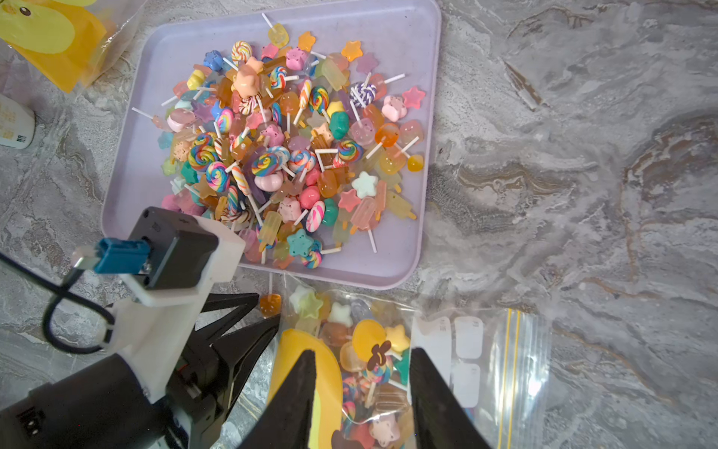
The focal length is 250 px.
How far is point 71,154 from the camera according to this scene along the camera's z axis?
0.360m

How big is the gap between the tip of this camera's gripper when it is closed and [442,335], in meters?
0.108

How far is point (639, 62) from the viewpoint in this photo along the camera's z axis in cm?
20.3

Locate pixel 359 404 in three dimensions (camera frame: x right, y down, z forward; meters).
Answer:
(0.000, 0.133, 0.196)

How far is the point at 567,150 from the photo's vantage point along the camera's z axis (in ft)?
0.678

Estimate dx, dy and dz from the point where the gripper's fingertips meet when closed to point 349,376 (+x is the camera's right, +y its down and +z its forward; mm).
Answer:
(-8, 63, 102)

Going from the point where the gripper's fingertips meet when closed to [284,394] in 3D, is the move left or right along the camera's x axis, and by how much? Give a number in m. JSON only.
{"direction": "left", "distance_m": 0.022}

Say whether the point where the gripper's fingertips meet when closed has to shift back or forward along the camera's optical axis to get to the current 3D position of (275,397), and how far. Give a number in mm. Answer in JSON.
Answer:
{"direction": "back", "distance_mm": 24}

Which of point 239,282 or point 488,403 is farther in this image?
point 239,282

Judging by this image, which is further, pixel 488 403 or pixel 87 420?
pixel 488 403

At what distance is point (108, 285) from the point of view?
0.307m

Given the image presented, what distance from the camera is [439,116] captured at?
23.7cm

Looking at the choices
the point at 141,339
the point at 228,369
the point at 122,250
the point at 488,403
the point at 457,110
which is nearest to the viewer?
the point at 122,250

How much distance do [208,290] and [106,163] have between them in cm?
34.0

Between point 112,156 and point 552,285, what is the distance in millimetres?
519

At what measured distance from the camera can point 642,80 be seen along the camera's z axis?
0.200 m

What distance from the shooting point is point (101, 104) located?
1.181ft

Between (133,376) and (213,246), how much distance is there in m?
0.085

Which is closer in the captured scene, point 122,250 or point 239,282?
point 122,250

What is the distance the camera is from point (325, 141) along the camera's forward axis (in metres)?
0.241

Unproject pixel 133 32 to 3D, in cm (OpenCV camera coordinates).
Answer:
(-32.5, -25.1, 36.2)

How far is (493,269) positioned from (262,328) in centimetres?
19.6

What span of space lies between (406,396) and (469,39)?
0.987ft

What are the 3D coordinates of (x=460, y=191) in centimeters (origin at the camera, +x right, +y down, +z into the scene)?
(9.0, -2.3, 22.2)

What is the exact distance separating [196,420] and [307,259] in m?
0.127

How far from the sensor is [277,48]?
28.6 centimetres

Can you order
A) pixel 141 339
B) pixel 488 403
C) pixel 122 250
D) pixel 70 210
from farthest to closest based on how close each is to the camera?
pixel 70 210, pixel 488 403, pixel 141 339, pixel 122 250
